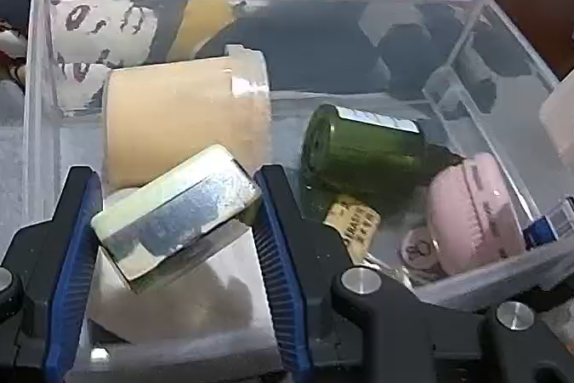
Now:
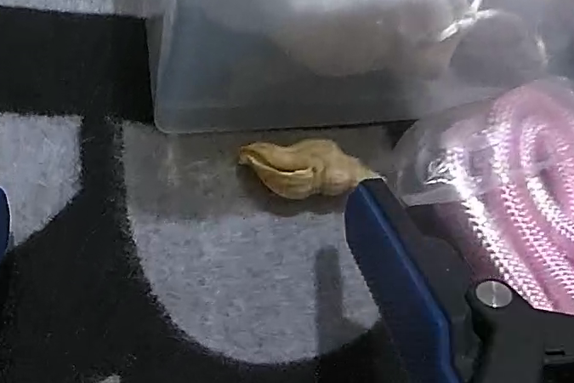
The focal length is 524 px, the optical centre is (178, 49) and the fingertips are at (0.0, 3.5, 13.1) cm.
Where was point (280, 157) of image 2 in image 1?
out of view
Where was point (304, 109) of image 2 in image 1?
[185, 375]
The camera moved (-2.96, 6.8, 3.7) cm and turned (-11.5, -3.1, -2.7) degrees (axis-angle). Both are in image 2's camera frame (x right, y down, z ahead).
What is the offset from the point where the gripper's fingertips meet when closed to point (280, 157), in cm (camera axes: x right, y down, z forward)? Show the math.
Match in image 1: out of view, so can't triangulate
Depth ≈ 13.5 cm
Right of the camera = (x - centre x) · depth / focal length = (280 - 178) · 13.5 / 524 = 2.6 cm
Down from the camera = (y - centre y) · depth / focal length = (157 - 49) · 13.5 / 524 = 2.8 cm
From the fingertips = (right, down, depth) - fingertips = (2.6, 2.8, 13.5) - (0.0, 3.5, 13.1) = (2.6, -0.7, 0.4) cm
Would closing now pinch that exact spot? maybe
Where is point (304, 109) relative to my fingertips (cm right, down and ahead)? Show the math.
Match in image 1: (185, 375)
Lens distortion: too large to triangulate
Depth ≈ 14.3 cm
Right of the camera = (x - centre x) · depth / focal length = (304 - 178) · 14.3 / 524 = 3.4 cm
Down from the camera = (y - centre y) · depth / focal length = (109 - 49) · 14.3 / 524 = 1.6 cm
From the fingertips = (right, down, depth) - fingertips = (3.4, 1.6, 14.3) - (0.0, 3.5, 13.1) = (3.4, -1.9, 1.2) cm
Would closing now pinch that exact spot? no
